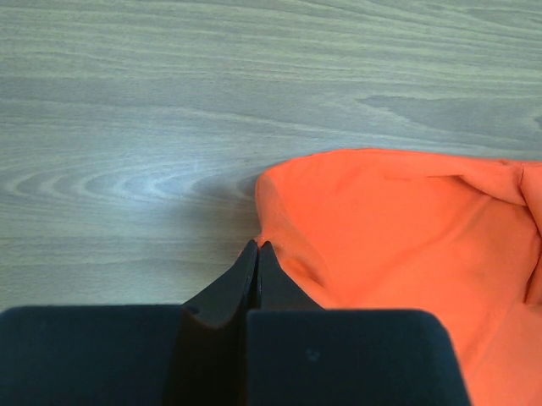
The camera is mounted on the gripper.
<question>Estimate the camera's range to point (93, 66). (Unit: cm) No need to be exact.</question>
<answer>24 cm.</answer>
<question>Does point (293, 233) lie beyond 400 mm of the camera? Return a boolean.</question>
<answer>False</answer>
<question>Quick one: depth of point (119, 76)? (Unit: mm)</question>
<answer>245 mm.</answer>
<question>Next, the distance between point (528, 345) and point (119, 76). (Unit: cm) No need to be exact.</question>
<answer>45 cm.</answer>
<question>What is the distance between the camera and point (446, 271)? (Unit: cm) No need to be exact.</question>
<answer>30 cm.</answer>
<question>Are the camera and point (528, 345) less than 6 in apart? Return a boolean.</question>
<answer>False</answer>
